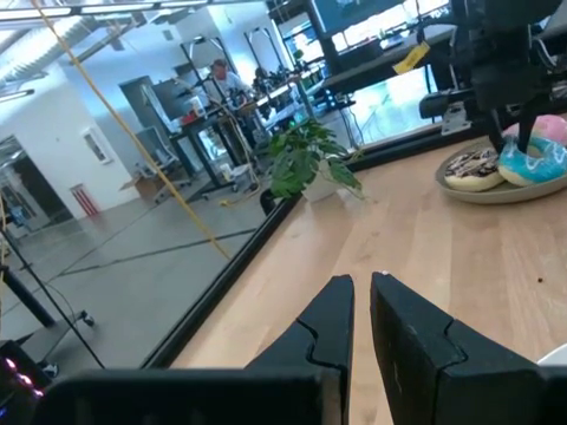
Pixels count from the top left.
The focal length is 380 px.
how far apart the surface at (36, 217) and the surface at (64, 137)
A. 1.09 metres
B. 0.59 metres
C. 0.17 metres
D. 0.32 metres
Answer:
A
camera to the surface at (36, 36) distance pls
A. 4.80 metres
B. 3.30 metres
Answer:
A
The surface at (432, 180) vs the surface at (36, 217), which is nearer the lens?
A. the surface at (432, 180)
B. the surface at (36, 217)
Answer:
A
